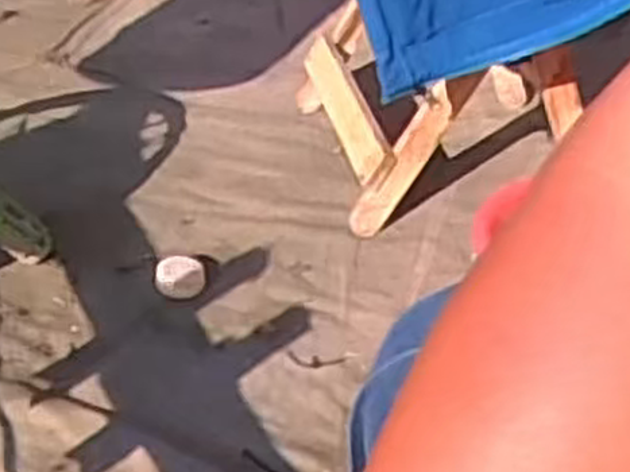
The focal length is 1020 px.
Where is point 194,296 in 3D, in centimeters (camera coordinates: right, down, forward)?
(-12.7, 6.4, 107.4)

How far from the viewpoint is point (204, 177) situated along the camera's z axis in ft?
4.069

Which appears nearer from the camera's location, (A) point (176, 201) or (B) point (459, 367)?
(B) point (459, 367)

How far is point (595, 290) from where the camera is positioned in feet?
0.912

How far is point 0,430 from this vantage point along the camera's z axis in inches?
34.72

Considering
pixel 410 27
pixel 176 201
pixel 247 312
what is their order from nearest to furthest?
pixel 410 27 → pixel 247 312 → pixel 176 201

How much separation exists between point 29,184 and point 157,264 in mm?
195

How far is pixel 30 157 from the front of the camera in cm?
121.4

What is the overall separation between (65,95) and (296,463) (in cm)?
68.7

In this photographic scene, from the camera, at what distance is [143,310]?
103.6 cm

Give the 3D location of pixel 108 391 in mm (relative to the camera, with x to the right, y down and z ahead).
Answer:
(-187, 142, 910)

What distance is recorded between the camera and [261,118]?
1.369 meters

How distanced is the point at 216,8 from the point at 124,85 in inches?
10.04

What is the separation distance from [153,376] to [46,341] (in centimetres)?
10.6

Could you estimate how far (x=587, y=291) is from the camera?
10.95 inches

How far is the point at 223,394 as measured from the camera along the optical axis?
0.967 metres

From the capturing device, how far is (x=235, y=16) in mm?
1567

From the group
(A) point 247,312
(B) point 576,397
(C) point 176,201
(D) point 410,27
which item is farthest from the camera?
(C) point 176,201

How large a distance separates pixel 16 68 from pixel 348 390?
2.374 ft

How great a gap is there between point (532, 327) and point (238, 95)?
1156 mm

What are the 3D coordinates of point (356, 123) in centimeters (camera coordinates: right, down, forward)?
(4.5, -12.7, 118.2)

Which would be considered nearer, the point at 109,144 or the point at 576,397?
the point at 576,397

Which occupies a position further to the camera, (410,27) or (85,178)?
(85,178)
